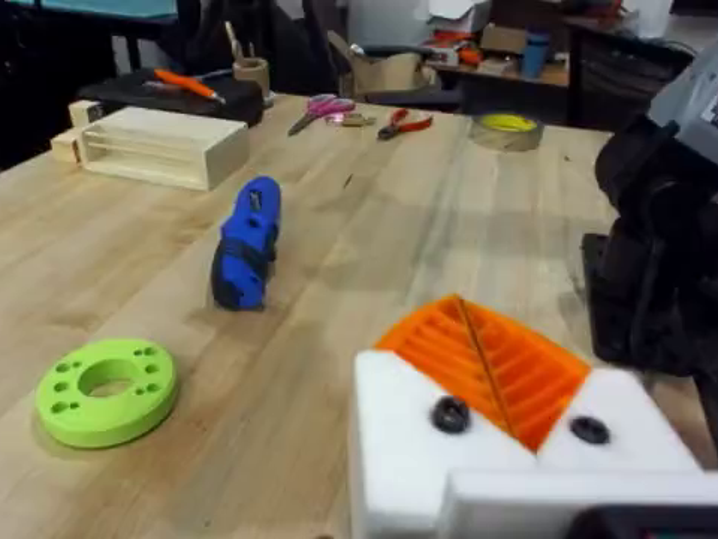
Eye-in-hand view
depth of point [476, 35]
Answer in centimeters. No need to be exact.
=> I'd estimate 205 centimeters.
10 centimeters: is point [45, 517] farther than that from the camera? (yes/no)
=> yes
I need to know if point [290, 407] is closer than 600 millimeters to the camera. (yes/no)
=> yes
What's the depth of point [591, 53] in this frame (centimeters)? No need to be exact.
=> Point [591, 53] sits about 144 centimeters away.
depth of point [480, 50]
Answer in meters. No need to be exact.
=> The depth is 2.00 meters.
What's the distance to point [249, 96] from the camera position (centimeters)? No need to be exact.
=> Looks like 82 centimeters.
